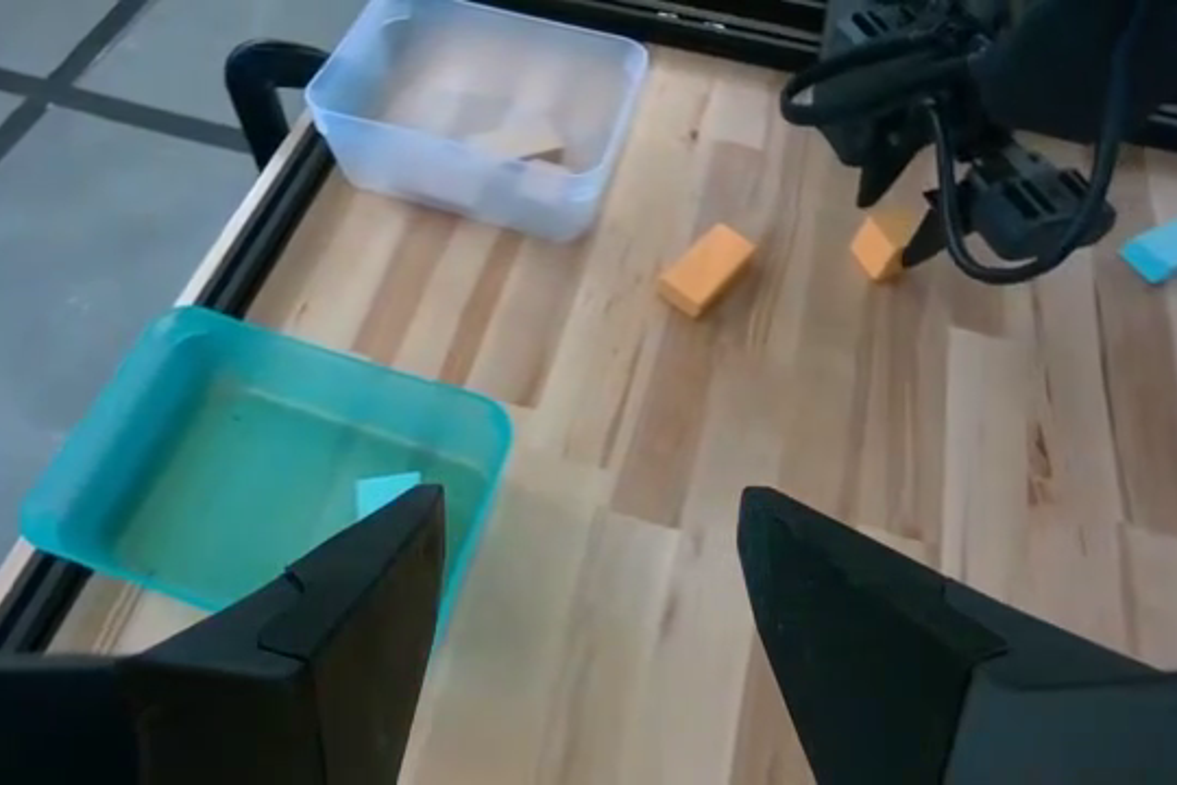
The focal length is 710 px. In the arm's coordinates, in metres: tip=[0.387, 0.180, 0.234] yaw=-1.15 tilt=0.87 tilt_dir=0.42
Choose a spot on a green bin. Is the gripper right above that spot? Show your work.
Green bin: at (168, 491)
Where the gripper would land: (568, 710)
Gap right in the image ~ -0.204 m
Gap up in the image ~ 0.102 m
Image right, in the arm's axes = (cos(yaw), sin(yaw)) = (cos(-1.15), sin(-1.15)) = (0.408, -0.913)
Image up, in the arm's axes = (-sin(yaw), cos(yaw)) = (0.913, 0.408)
Move = gap right * image right + gap up * image up = -0.204 * (0.408, -0.913) + 0.102 * (0.913, 0.408) = (0.010, 0.228) m
Target = tip + move = (0.387, 0.180) + (0.010, 0.228) = (0.397, 0.408) m
Length of the move = sqrt(0.010**2 + 0.228**2) = 0.228 m
Lined up (within 0.02 m)? 0.228 >= 0.02, so no
